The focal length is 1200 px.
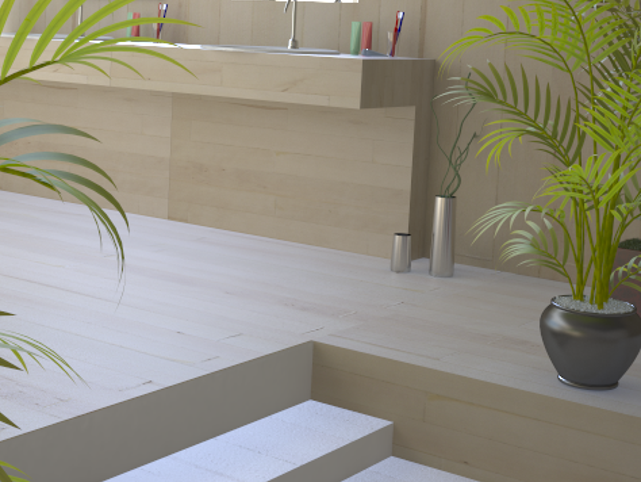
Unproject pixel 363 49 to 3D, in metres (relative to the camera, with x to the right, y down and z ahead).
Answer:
(0.16, -0.73, 4.52)

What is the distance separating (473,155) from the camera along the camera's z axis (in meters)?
4.56

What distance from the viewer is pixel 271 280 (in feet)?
13.6

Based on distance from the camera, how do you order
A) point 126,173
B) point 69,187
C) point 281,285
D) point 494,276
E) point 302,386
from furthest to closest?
point 126,173 → point 494,276 → point 281,285 → point 302,386 → point 69,187

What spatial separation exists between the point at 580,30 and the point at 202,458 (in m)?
1.38

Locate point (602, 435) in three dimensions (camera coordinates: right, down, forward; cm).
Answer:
(67, 46, 297)

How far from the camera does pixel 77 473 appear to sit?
2.68 metres

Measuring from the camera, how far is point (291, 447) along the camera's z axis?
3054 mm

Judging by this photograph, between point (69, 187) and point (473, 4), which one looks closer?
point (69, 187)

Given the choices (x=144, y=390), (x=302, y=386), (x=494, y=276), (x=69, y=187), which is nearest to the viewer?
(x=69, y=187)

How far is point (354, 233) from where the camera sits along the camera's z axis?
4744 millimetres

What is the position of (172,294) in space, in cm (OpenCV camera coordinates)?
(-48, 17, 387)

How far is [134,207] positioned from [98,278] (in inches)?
54.1

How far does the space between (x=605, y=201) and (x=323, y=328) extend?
0.97 metres

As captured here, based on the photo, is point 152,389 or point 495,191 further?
point 495,191

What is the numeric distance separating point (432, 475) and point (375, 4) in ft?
7.13

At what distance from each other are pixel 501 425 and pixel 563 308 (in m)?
0.34

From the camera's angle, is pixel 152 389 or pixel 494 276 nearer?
pixel 152 389

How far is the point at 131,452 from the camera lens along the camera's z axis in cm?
282

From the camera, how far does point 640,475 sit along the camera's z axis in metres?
2.93

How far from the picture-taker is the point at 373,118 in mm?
4631

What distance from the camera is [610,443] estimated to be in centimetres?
296

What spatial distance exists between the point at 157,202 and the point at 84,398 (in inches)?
102
